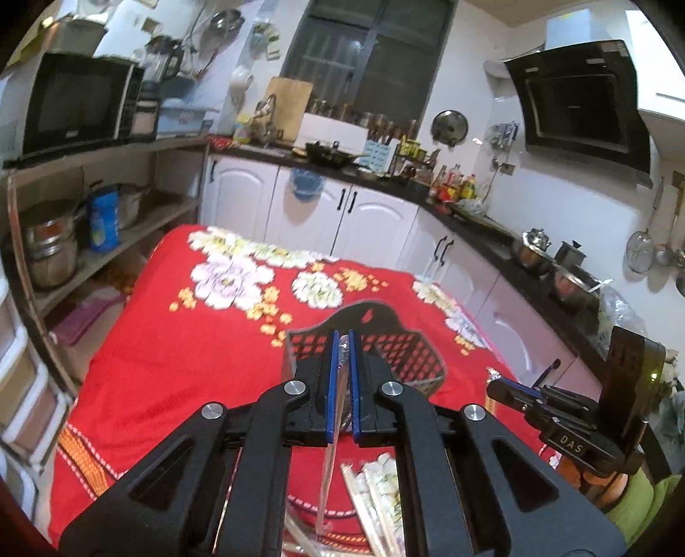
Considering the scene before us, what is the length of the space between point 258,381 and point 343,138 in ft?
5.953

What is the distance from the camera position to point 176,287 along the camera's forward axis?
16.24 inches

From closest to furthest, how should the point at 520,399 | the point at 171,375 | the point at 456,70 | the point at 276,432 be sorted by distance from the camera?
the point at 276,432 → the point at 520,399 → the point at 171,375 → the point at 456,70

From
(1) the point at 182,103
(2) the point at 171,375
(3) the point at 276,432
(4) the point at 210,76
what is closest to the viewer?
(3) the point at 276,432

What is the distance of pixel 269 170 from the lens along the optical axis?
1307mm

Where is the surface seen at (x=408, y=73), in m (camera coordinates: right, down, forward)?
(0.521, -1.599, 1.570)

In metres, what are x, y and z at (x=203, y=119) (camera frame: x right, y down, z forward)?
(-0.745, -0.850, 1.088)

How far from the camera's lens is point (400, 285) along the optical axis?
0.678 metres

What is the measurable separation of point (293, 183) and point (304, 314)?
999 mm

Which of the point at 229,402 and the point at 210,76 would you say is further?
the point at 210,76

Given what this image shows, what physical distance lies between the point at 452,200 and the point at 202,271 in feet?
5.149

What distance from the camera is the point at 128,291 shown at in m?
0.849

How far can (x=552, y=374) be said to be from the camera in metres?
0.444

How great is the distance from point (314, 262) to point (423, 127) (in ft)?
5.499

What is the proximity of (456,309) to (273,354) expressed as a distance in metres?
0.530

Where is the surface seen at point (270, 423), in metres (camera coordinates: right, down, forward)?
(-0.019, 0.038, 0.061)

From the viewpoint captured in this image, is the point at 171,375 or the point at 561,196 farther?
the point at 561,196

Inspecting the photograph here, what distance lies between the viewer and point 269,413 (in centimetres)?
6.4

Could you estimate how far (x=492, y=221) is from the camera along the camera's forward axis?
136.8 centimetres

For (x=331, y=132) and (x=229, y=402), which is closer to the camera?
(x=229, y=402)

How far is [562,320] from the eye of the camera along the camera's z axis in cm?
44.5

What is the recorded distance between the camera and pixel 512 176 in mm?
1377

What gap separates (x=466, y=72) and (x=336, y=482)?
2.442 m
